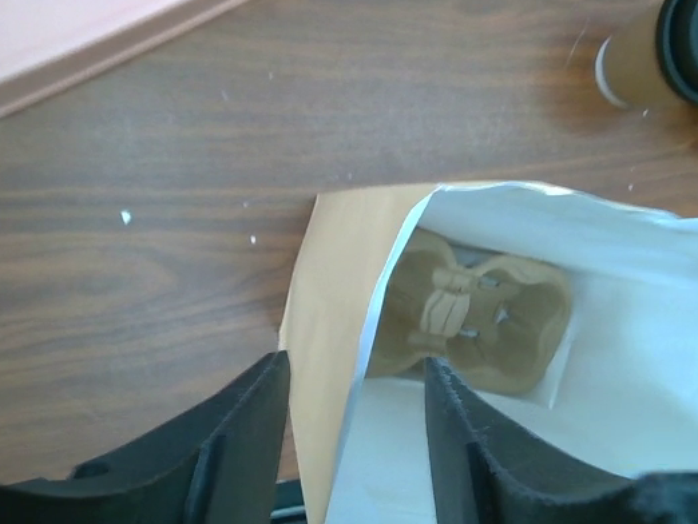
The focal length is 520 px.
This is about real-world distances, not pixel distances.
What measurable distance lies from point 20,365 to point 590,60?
492mm

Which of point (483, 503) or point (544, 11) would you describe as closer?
point (483, 503)

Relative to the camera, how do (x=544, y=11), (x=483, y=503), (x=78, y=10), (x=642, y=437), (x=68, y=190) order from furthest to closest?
(x=544, y=11) → (x=68, y=190) → (x=78, y=10) → (x=642, y=437) → (x=483, y=503)

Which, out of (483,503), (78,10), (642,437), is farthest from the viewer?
(78,10)

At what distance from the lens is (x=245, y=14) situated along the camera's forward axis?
37.2 centimetres

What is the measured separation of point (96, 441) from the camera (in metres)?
0.39

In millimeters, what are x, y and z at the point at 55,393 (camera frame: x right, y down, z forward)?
(-209, 94, 381)

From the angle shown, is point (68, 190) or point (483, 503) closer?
point (483, 503)

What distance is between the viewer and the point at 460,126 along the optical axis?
0.41 m

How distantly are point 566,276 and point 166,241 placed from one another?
0.30m

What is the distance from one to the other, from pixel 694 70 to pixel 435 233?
0.20 meters

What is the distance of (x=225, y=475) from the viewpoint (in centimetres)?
8.4

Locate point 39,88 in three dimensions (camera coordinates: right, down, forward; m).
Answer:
(-0.197, -0.110, 0.346)

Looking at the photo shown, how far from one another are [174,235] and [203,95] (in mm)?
101

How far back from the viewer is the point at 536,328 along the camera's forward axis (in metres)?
0.40

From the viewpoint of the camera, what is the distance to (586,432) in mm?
335

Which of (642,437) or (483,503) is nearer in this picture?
(483,503)

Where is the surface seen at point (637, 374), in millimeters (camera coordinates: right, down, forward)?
(177, 69, 305)

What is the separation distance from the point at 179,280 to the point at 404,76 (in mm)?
225

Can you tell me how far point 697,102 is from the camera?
0.34m

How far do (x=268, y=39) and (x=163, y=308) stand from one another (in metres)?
0.21

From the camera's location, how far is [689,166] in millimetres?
446

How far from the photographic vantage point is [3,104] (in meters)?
0.35
